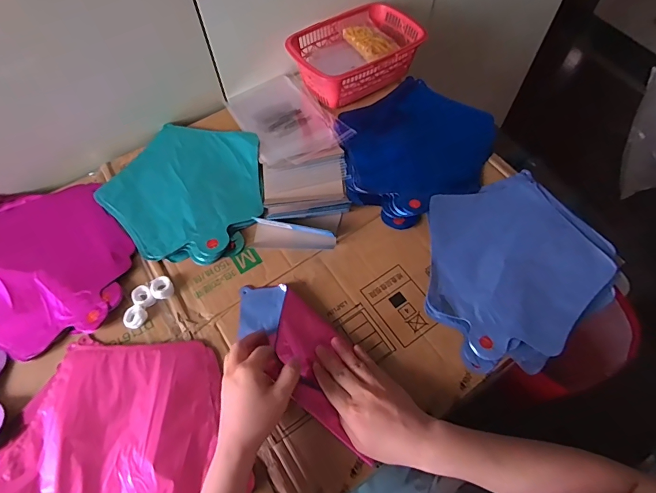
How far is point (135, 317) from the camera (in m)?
0.483
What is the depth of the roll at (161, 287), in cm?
50.4
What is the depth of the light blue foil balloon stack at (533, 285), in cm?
51.3
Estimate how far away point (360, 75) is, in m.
0.641
